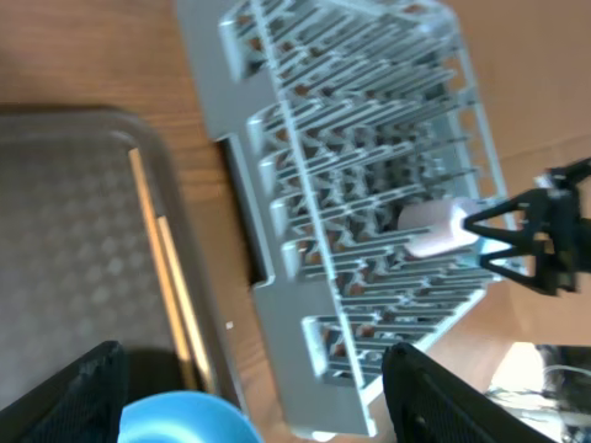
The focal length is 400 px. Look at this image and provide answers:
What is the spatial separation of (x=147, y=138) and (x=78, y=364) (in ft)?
0.98

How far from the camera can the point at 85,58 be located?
0.32 metres

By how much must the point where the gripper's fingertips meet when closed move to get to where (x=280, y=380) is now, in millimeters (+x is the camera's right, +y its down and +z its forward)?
(-6, 123, 299)

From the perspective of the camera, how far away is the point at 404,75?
2.142 ft

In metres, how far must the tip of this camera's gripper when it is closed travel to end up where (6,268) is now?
0.24

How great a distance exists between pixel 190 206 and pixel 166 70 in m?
0.13

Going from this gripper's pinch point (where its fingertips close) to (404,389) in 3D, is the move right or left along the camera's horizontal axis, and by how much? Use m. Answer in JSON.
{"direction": "right", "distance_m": 0.033}

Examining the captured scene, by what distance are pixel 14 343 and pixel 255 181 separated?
0.23m

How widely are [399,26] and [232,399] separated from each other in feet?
1.94

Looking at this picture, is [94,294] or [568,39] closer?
[94,294]

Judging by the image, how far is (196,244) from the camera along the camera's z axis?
359 millimetres

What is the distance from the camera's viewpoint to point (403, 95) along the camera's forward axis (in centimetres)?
67.5

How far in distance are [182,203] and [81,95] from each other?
0.399ft

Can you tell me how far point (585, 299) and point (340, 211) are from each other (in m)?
0.63

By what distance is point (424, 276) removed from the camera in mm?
549

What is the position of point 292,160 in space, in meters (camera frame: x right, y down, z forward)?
(-0.004, -0.052, 0.346)

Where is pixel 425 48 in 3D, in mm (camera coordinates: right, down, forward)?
(217, -292, 694)

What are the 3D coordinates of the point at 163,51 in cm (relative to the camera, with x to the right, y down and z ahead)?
(-12.9, -16.6, 37.7)

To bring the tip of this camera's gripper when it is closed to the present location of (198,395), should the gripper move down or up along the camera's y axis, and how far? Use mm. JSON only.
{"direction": "down", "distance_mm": 94}

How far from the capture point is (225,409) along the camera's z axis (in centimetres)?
30.1

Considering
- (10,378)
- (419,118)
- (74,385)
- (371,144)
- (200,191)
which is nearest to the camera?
(74,385)

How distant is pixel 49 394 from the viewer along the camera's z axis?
6.4cm

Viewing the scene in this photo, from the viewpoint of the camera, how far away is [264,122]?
0.35 m

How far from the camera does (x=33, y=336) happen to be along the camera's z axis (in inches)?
10.06

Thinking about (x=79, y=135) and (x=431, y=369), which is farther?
(x=79, y=135)

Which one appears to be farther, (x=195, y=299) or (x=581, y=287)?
(x=581, y=287)

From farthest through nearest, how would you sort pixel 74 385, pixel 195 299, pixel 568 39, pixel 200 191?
pixel 568 39 → pixel 200 191 → pixel 195 299 → pixel 74 385
